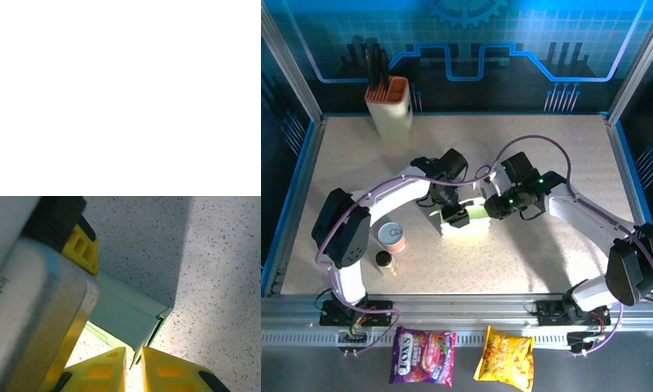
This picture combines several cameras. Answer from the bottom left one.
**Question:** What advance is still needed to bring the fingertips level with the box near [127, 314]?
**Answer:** 1.4 inches

